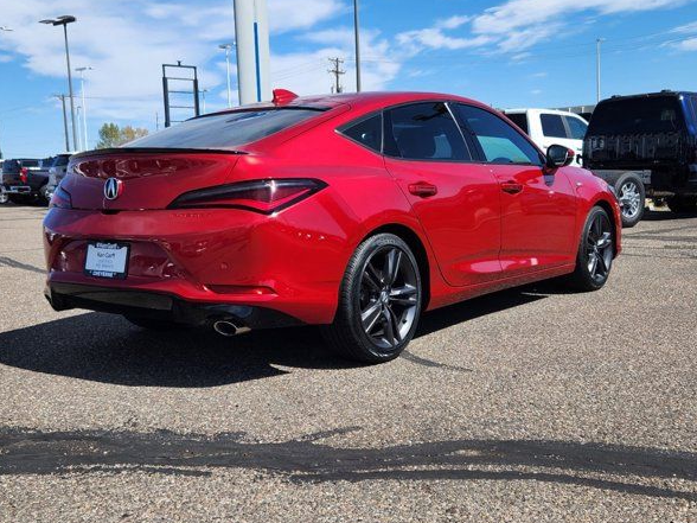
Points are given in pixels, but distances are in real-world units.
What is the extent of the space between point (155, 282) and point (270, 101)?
1747 mm

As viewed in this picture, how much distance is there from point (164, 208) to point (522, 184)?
2599 millimetres

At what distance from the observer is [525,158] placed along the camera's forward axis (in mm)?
5257

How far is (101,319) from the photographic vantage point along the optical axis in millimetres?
5179

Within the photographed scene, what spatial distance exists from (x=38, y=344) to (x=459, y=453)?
115 inches

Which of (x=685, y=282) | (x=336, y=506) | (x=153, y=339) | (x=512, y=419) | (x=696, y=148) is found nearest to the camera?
(x=336, y=506)

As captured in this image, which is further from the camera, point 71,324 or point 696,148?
point 696,148

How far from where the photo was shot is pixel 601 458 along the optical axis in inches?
104

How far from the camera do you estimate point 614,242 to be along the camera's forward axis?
20.6 feet

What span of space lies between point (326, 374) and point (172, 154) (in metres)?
1.35

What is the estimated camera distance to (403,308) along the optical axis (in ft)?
13.5

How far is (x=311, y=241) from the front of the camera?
11.3ft

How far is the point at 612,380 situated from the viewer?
359 cm

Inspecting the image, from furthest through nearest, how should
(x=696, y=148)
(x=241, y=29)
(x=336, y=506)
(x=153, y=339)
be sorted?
1. (x=241, y=29)
2. (x=696, y=148)
3. (x=153, y=339)
4. (x=336, y=506)

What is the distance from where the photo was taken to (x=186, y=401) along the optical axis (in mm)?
3335

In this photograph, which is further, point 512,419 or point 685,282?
point 685,282

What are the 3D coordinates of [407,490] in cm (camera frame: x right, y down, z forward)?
(19, 75, 240)

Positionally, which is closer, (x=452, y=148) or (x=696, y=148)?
(x=452, y=148)

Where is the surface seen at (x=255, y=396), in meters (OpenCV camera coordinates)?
(-0.44, 0.63, 3.41)

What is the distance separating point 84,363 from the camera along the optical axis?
401 cm

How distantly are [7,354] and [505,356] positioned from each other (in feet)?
9.40

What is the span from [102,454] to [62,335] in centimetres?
221

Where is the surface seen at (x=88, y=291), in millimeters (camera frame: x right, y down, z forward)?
(-1295, 147, 3606)
